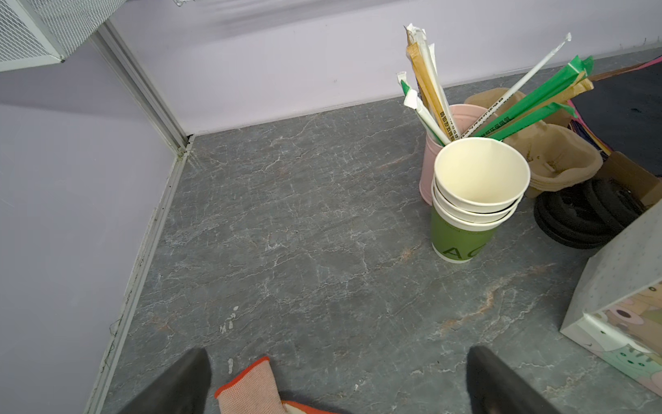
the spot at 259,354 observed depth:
34.9cm.
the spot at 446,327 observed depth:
33.2cm.
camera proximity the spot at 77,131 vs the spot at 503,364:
The spot at 503,364.
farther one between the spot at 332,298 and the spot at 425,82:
The spot at 332,298.
